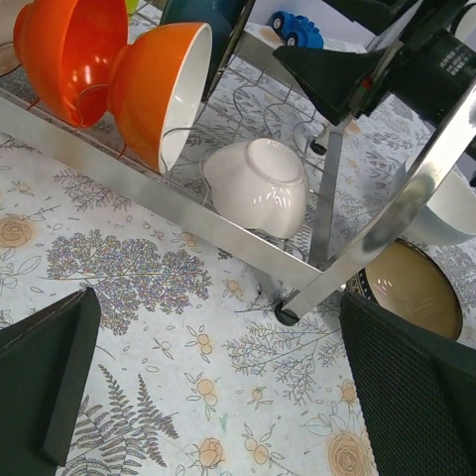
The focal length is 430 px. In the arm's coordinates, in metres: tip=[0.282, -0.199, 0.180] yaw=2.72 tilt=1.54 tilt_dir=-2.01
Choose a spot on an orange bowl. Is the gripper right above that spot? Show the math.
Orange bowl: at (160, 69)
Going straight down, the gripper lands at: (108, 420)
Error right in the image ≈ -0.026 m (measured parallel to the ground, though from here the point appears right of the landing spot)
Error up in the image ≈ 0.186 m
Image right, in the arm's axes = (cos(yaw), sin(yaw)) = (cos(2.72), sin(2.72)) = (-0.912, 0.409)
Image up, in the arm's axes = (-sin(yaw), cos(yaw)) = (-0.409, -0.912)
Move = error right × image right + error up × image up = -0.026 × (-0.912, 0.409) + 0.186 × (-0.409, -0.912) = (-0.052, -0.180) m
New position = tip + move = (0.282, -0.199) + (-0.052, -0.180) = (0.230, -0.379) m
Distance to move = √((-0.052)² + (-0.180)²) = 0.187 m
Lined up (within 0.02 m)? 0.187 ≥ 0.02, so no
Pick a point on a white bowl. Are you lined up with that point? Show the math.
White bowl: at (253, 171)
Going straight down, the gripper lands at: (108, 420)
Error right in the image ≈ 0.065 m
Error up in the image ≈ 0.170 m
Image right, in the arm's axes = (cos(yaw), sin(yaw)) = (cos(2.72), sin(2.72)) = (-0.912, 0.409)
Image up, in the arm's axes = (-sin(yaw), cos(yaw)) = (-0.409, -0.912)
Move = error right × image right + error up × image up = 0.065 × (-0.912, 0.409) + 0.170 × (-0.409, -0.912) = (-0.129, -0.128) m
New position = tip + move = (0.282, -0.199) + (-0.129, -0.128) = (0.153, -0.327) m
Distance to move = √((-0.129)² + (-0.128)²) = 0.182 m
Lined up (within 0.02 m)? 0.182 ≥ 0.02, so no
